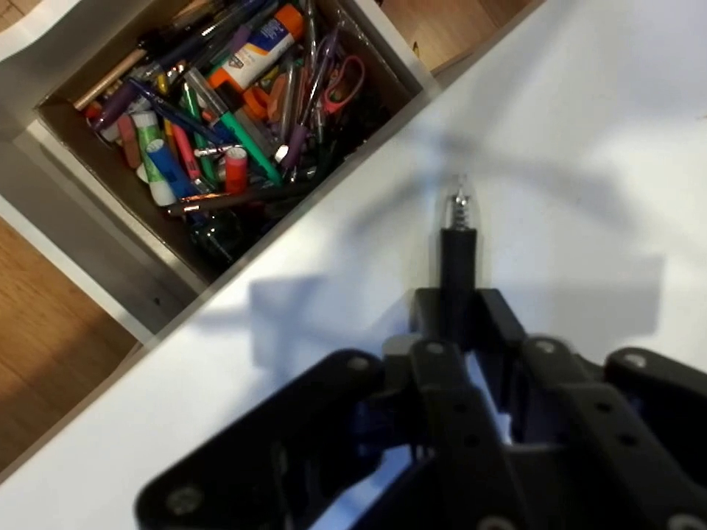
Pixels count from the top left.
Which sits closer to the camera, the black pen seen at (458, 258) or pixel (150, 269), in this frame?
The nearer one is the black pen seen at (458, 258).
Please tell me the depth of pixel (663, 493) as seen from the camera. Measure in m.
I'd say 0.073 metres.
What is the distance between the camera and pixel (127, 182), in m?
About 0.456 metres.
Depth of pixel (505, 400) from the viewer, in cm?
I'd say 13.4 centimetres.
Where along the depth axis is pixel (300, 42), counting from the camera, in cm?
It's 47.0 centimetres away.
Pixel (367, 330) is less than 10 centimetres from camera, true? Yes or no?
no
